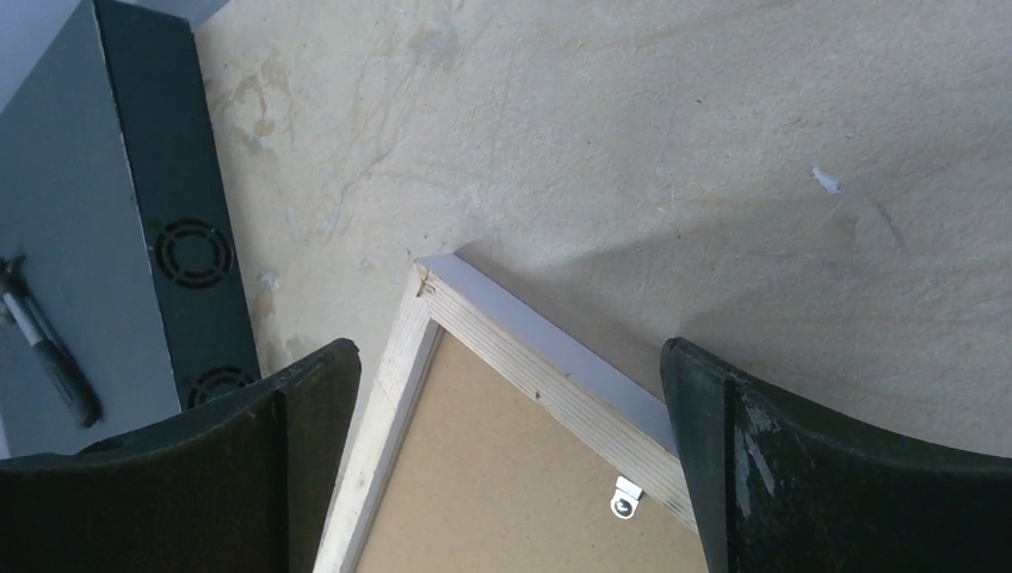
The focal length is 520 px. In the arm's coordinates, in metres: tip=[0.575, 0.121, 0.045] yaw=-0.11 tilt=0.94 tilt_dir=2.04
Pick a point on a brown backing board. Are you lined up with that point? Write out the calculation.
Brown backing board: at (500, 488)
Going straight down, the gripper lands at: (548, 335)
Offset right in the image ≈ -0.026 m
Offset up in the image ≈ -0.065 m
Image right, in the arm's axes = (cos(yaw), sin(yaw)) = (cos(-0.11), sin(-0.11)) = (0.994, -0.110)
Image up, in the arm's axes = (-sin(yaw), cos(yaw)) = (0.110, 0.994)
Move = offset right * image right + offset up * image up = -0.026 * (0.994, -0.110) + (-0.065) * (0.110, 0.994) = (-0.033, -0.062) m
Target = tip + move = (0.575, 0.121) + (-0.033, -0.062) = (0.542, 0.059) m
Distance to move = sqrt((-0.033)^2 + (-0.062)^2) = 0.070 m
Lined up (within 0.02 m)? 0.070 >= 0.02, so no
